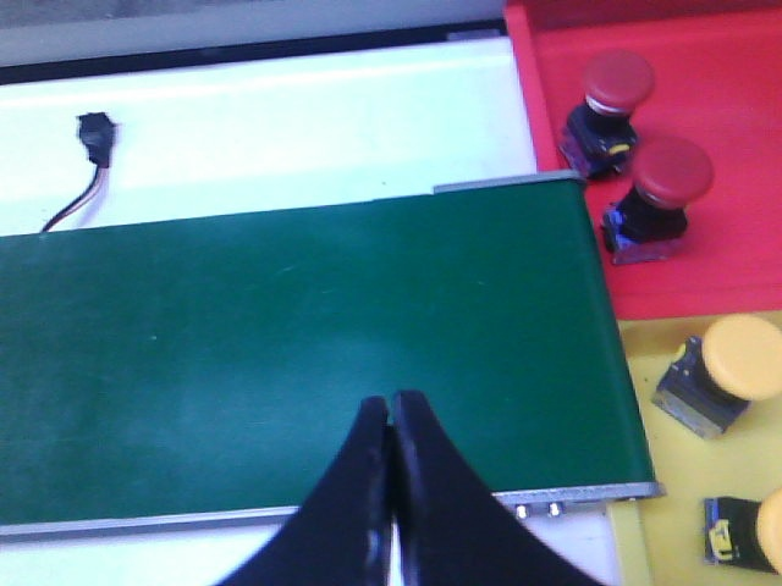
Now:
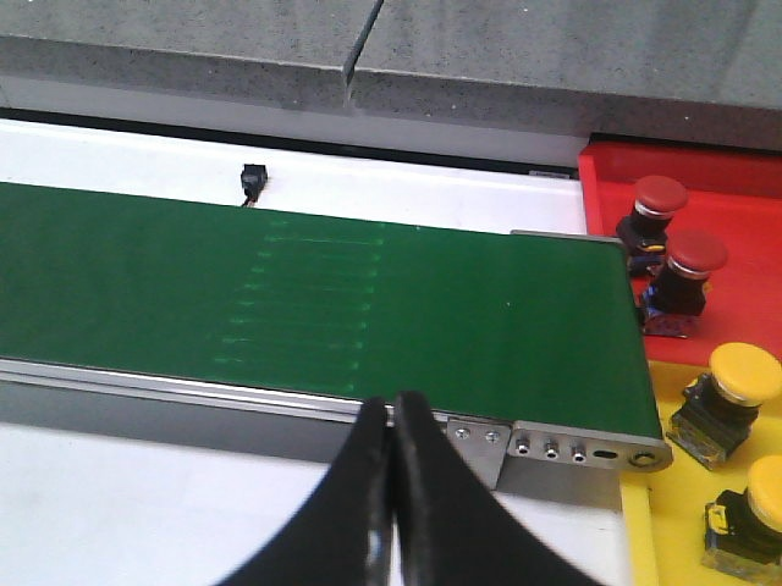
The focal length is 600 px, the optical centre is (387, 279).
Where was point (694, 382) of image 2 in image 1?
[682, 351]
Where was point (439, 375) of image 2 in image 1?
hidden
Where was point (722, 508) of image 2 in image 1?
[725, 524]
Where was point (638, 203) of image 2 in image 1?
[590, 98]
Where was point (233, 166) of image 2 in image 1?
[66, 118]
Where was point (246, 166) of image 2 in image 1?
[81, 119]
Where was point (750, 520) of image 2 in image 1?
[757, 550]
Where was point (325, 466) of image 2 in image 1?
[267, 533]
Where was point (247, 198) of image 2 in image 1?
[96, 167]
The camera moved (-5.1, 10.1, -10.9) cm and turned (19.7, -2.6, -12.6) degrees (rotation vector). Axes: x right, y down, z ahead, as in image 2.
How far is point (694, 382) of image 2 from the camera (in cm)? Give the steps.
Same point in image 1: (682, 351)
Lens distortion: small
Without the rotation = (682, 351) rotated by (-19.7, 2.6, 12.6) degrees = (707, 663)
Disparity in y = 663 - 382 = 281 px
Pixels from centre = 663 - 279 = 384 px
Depth = (focal length * move down - pixels from centre * move ahead) / disparity = (600 * 10.1 - 384 * (-10.9)) / 281 = (6060 - (-4185.6)) / 281 = 10245.6 / 281 = 36.5 cm
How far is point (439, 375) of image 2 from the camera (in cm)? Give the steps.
Same point in image 1: hidden, so can't triangulate
Depth by eye: about 33.0 cm
